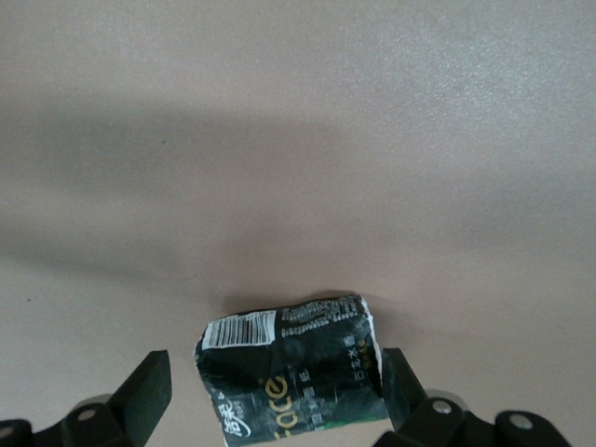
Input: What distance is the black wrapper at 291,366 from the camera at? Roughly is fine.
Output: The camera is 135 millimeters from the black wrapper at 291,366.
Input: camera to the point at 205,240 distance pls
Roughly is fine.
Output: I'd say 155 millimeters.
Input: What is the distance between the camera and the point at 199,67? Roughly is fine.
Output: Approximately 134 millimeters.
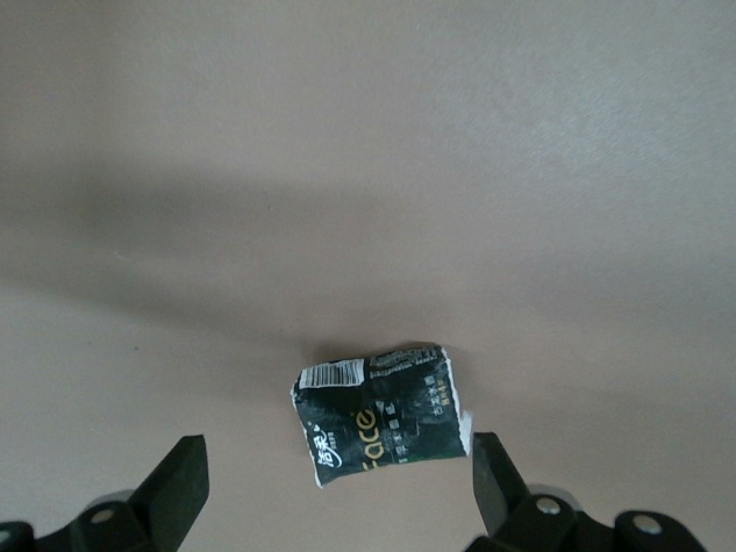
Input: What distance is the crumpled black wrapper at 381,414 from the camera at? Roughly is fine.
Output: The camera is 193 millimeters from the crumpled black wrapper at 381,414.
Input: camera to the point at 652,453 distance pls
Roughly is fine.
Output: I'd say 230 millimeters.
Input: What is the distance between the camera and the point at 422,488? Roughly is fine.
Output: Approximately 241 millimeters.
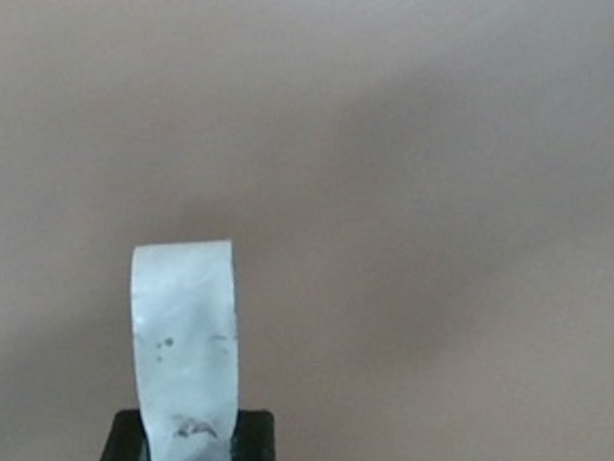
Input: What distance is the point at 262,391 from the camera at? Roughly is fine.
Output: The camera is 228 millimeters from the point at 262,391.
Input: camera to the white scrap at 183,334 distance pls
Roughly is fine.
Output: I'd say 155 millimeters.
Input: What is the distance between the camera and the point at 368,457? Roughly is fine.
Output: Approximately 233 millimeters.
